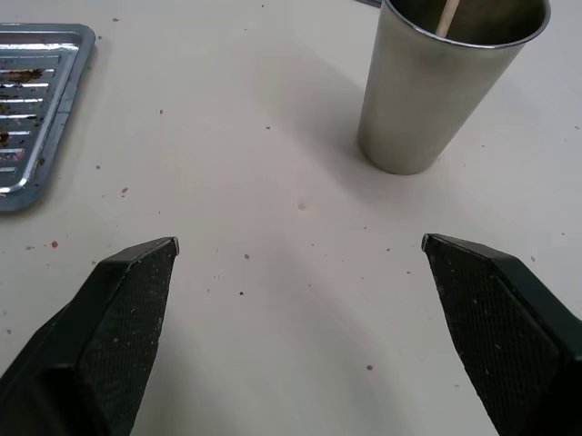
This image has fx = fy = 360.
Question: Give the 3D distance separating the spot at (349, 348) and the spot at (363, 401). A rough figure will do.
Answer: roughly 2 centimetres

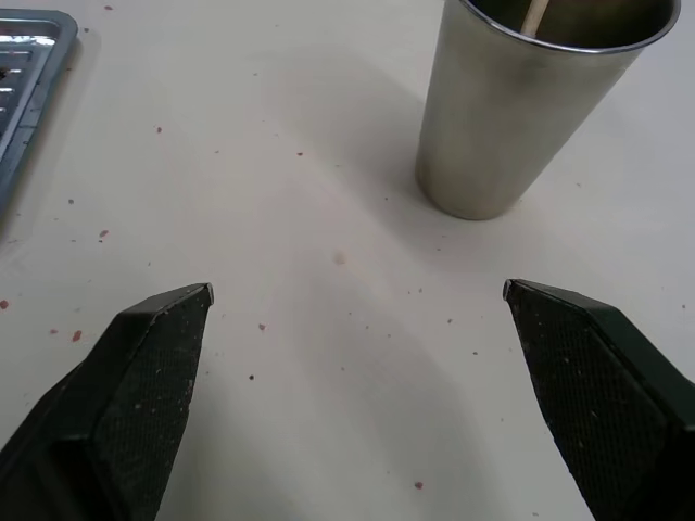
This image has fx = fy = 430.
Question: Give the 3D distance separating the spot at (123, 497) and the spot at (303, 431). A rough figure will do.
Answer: roughly 8 centimetres

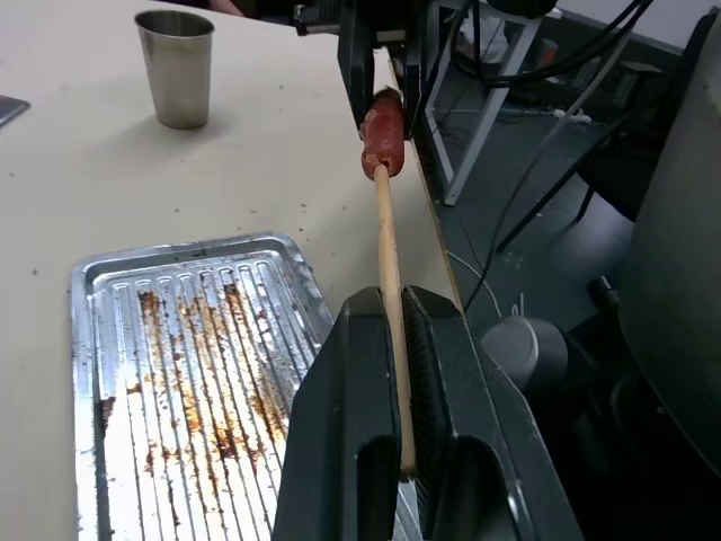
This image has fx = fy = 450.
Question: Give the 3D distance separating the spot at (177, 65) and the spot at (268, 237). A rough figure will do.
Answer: roughly 18 centimetres

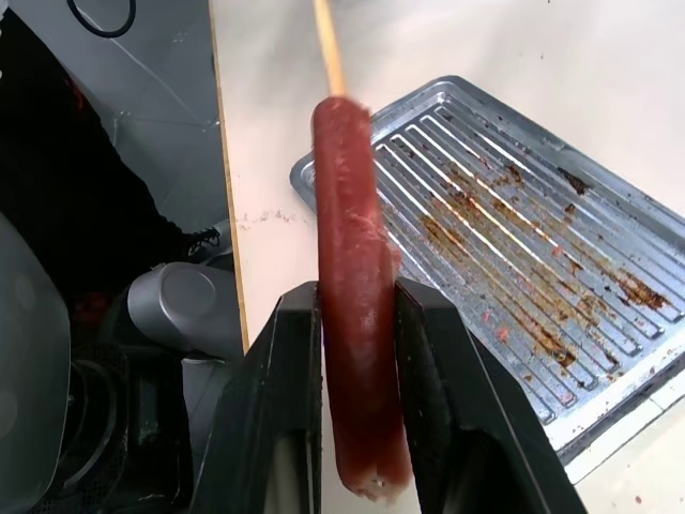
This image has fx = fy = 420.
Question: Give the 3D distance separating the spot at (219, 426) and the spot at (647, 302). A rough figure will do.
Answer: roughly 21 centimetres

